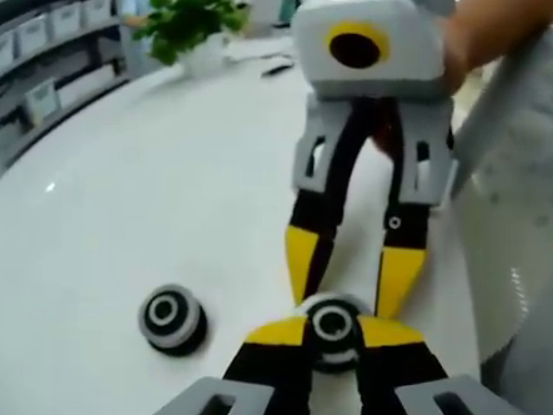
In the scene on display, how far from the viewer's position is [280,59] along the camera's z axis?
0.77 m

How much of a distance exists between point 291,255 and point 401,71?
0.359ft

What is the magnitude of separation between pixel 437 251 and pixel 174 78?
976 millimetres

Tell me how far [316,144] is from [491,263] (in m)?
1.25

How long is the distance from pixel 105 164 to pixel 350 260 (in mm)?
387

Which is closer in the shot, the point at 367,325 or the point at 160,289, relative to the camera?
the point at 367,325

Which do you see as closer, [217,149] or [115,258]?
[115,258]

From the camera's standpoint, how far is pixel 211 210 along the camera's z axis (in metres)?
0.23

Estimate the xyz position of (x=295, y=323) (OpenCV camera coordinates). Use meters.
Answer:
(0.006, 0.046, 0.099)

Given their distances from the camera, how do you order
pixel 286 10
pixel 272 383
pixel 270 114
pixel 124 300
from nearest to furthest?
pixel 272 383
pixel 124 300
pixel 270 114
pixel 286 10

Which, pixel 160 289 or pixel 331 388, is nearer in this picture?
pixel 331 388

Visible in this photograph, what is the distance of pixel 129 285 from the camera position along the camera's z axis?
17.9cm

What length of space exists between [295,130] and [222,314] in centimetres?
25.0

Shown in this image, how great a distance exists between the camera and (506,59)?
15.9cm

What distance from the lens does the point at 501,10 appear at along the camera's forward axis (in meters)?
0.11

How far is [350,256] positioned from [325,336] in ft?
0.23

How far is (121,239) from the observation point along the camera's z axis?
0.22m

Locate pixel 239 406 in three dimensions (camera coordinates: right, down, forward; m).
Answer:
(-0.013, 0.051, 0.054)

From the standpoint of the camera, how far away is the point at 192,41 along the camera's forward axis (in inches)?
24.68

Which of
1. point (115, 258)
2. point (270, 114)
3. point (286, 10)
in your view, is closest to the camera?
point (115, 258)

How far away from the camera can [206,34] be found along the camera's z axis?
2.063ft

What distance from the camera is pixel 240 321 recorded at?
150 mm

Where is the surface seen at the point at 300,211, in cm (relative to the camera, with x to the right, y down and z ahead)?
(1.3, 0.2, 15.0)
